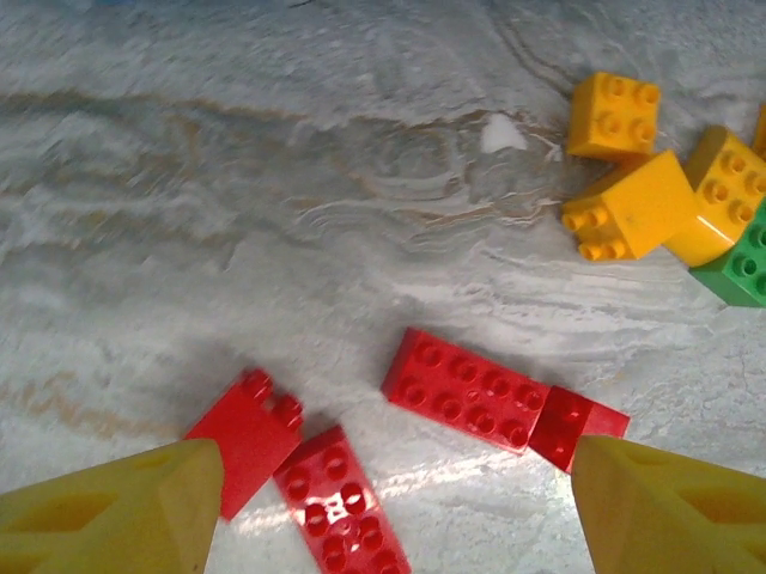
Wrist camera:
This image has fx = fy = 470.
If you slide a card upward over the picture from the bottom, which of the square yellow brick @ (615,108) or the green brick @ (735,275) disappears sooner? Format: JSON
=> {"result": "the green brick"}
Which half of the frame is the worse place to drop a tool that must not touch the square yellow brick @ (615,108), left or right? Format: JSON
=> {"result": "right"}
Starting at the green brick @ (735,275) in the picture, which horizontal direction leads toward the square yellow brick @ (615,108), right or left? Format: JSON
=> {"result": "left"}
